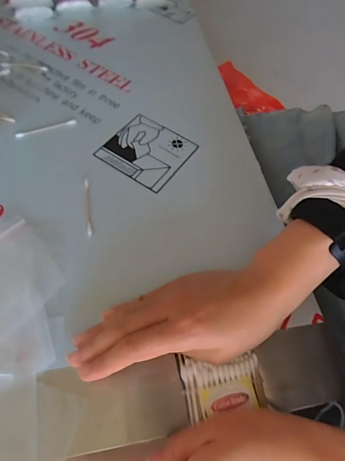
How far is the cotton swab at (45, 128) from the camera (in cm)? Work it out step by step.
Edges: (15, 136), (76, 121)
Physical size ≈ 7.6 cm
Apparent size = √((76 − 15)² + (136 − 121)²) = 63 px
Focal length ≈ 330 px
Depth = focal length × physical size ÷ apparent size = 330 × 7.6 ÷ 63 = 39.8 cm
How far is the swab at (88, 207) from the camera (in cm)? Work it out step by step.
Edges: (86, 177), (90, 236)
Physical size ≈ 6.1 cm
Apparent size = √((90 − 86)² + (236 − 177)²) = 59 px
Depth = focal length × physical size ÷ apparent size = 330 × 6.1 ÷ 59 = 34.1 cm
